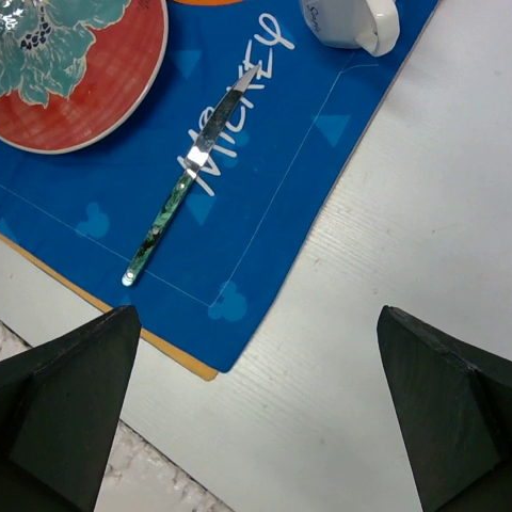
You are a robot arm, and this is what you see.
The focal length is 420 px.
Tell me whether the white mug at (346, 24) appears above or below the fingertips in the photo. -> Above
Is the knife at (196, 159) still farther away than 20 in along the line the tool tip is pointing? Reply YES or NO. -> NO
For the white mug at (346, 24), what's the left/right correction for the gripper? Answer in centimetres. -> 7 cm to the right
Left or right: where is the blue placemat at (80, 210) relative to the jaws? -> Left
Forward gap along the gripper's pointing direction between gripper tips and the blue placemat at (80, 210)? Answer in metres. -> 0.21 m
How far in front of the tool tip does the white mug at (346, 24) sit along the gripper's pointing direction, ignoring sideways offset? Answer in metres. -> 0.26 m
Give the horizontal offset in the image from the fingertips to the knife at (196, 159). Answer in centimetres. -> 6 cm to the left
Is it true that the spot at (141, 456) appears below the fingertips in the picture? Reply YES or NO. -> YES
